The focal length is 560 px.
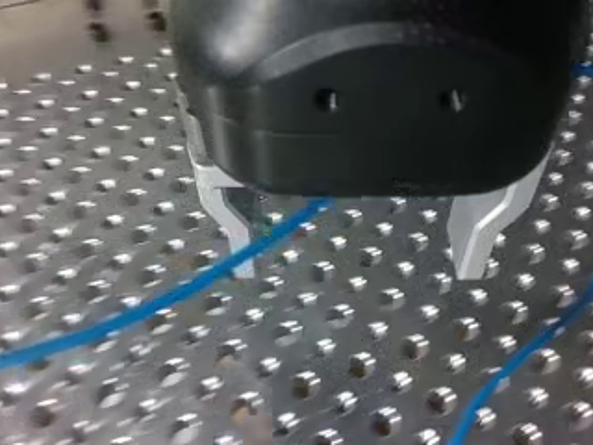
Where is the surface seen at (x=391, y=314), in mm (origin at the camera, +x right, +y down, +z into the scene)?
(35, 33, 202)

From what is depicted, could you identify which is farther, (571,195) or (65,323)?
(571,195)

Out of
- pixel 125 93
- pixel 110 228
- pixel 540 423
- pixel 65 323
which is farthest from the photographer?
pixel 125 93

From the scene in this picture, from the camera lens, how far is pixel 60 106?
0.269 m

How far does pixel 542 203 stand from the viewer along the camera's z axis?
234 millimetres

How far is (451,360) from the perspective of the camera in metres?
0.190

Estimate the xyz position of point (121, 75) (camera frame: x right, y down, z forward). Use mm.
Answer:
(-86, -72, 283)

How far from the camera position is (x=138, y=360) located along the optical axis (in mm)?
191

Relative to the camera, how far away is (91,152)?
0.251 m

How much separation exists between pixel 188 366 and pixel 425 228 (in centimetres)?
10.5

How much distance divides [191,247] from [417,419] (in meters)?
0.105

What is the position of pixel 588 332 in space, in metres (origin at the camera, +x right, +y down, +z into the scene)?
(0.104, 0.039, 0.196)

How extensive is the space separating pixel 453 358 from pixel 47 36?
25.8 centimetres

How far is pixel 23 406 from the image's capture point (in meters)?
0.182

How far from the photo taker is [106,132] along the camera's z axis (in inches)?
10.20

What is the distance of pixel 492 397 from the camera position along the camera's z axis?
183 millimetres

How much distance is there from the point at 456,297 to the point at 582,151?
0.334 ft

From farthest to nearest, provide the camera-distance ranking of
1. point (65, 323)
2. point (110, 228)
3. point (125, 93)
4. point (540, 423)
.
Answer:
1. point (125, 93)
2. point (110, 228)
3. point (65, 323)
4. point (540, 423)

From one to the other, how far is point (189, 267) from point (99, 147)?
7.7cm

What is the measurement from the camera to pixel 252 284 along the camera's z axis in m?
0.210

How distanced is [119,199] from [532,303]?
0.548ft

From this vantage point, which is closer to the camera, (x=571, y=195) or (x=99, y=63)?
(x=571, y=195)

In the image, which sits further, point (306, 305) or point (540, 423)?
point (306, 305)
